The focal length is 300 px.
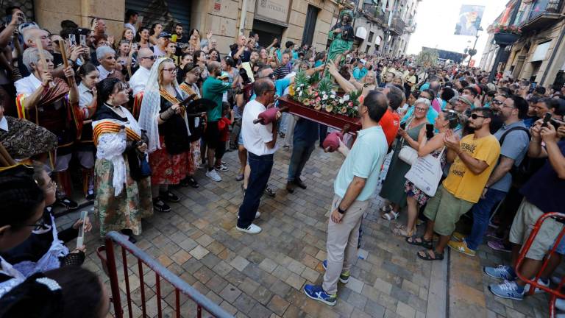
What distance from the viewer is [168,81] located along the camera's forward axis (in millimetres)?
4043

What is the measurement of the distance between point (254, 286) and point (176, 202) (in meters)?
1.99

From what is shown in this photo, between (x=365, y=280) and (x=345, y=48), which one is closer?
(x=365, y=280)

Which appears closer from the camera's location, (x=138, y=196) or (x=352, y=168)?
(x=352, y=168)

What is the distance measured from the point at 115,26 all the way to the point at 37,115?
481cm

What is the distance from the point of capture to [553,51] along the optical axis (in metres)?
16.1

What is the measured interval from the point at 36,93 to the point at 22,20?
8.35 ft

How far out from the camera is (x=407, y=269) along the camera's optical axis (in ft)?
13.0

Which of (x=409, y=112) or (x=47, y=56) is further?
(x=409, y=112)

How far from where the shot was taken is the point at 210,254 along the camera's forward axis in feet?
12.2

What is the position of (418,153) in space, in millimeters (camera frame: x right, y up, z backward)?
(1902, 77, -4180)

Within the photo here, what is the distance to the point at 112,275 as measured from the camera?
2166 millimetres

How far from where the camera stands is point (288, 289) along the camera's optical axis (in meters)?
3.37

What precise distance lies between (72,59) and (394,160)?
16.6 feet

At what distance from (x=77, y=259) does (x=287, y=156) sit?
5.20 m

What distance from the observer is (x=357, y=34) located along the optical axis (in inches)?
984

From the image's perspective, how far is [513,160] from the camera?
398 centimetres

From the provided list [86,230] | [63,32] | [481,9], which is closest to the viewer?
[86,230]

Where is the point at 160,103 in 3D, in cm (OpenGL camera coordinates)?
(-163, 74, -399)

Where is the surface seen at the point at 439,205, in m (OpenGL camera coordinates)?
(2.21, -0.66, -4.20)

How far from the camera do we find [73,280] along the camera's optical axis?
3.73 feet

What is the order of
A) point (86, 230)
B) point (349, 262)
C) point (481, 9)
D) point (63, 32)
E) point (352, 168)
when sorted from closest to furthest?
point (86, 230)
point (352, 168)
point (349, 262)
point (63, 32)
point (481, 9)

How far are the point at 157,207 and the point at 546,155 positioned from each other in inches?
213
